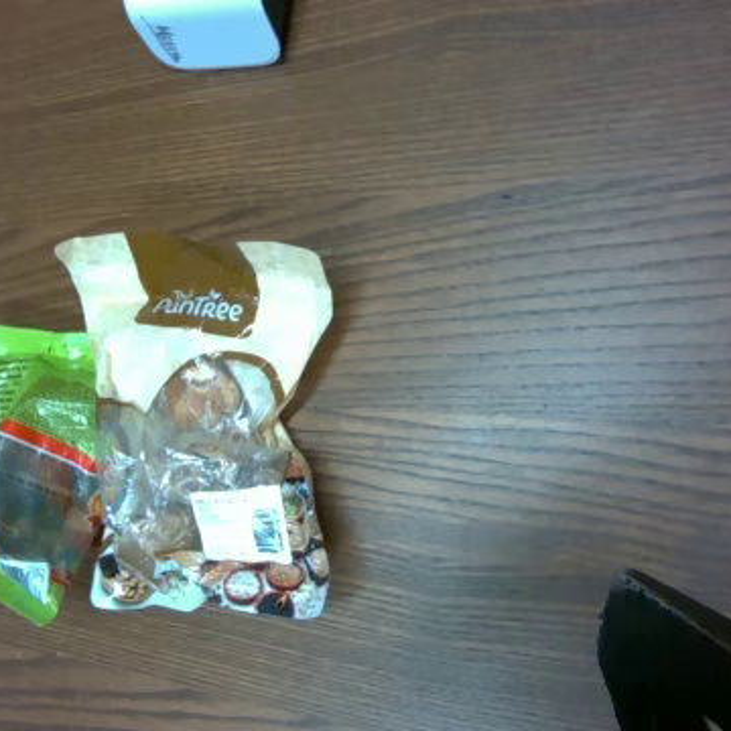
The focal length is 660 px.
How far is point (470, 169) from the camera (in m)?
0.353
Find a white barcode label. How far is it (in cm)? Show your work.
Pixel: (240, 514)
Edges: (237, 492), (243, 559)
Apparent size = sqrt((243 - 237)**2 + (559 - 492)**2) = 67 px
True size ~ 3.6 cm
Depth = focal length * true size / apparent size = 660 * 3.6 / 67 = 35.5 cm
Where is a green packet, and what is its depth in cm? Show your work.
Pixel: (11, 537)
Edges: (1, 599), (48, 331)
Apparent size = sqrt((48 - 1)**2 + (599 - 331)**2) = 272 px
True size ~ 15.9 cm
Depth = focal length * true size / apparent size = 660 * 15.9 / 272 = 38.6 cm
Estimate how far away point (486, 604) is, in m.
0.321
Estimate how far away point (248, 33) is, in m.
0.381
